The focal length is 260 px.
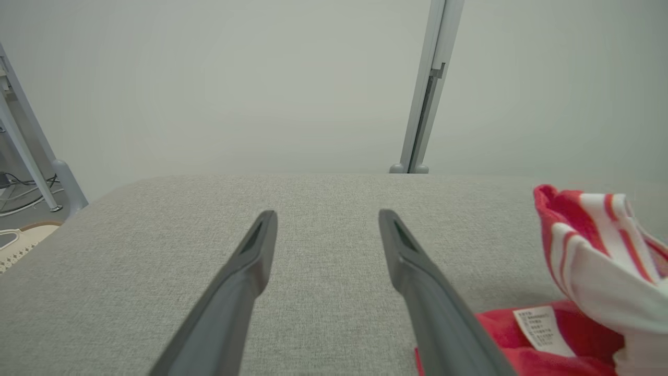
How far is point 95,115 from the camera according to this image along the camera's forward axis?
627mm

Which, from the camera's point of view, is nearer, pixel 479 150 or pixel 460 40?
pixel 460 40

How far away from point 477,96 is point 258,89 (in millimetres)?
555

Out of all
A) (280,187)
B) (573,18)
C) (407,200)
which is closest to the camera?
(407,200)

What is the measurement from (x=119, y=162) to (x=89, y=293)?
669mm

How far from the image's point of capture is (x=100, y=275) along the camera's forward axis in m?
0.217

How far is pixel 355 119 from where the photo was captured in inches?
26.36

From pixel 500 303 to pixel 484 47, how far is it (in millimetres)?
627

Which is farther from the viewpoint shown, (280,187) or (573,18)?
(573,18)

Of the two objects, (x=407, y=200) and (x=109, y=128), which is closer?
(x=407, y=200)

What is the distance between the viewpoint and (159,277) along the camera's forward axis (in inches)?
8.45

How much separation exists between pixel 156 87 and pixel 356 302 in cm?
69.8

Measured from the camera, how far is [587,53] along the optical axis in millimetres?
594

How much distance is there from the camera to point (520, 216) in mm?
303

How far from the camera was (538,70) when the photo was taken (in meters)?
0.613

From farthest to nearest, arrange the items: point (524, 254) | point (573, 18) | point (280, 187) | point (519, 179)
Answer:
point (573, 18) → point (519, 179) → point (280, 187) → point (524, 254)

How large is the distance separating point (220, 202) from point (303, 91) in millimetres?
415

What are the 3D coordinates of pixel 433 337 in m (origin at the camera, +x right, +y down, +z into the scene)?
(0.024, 0.033, 0.061)

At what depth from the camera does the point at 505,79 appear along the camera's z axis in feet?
2.051

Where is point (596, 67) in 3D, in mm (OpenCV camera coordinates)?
(668, -337, 610)

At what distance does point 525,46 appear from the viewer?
58.5 centimetres

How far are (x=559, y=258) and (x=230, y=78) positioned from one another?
26.63 inches

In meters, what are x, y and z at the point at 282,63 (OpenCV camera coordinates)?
(-0.120, -0.316, 0.591)
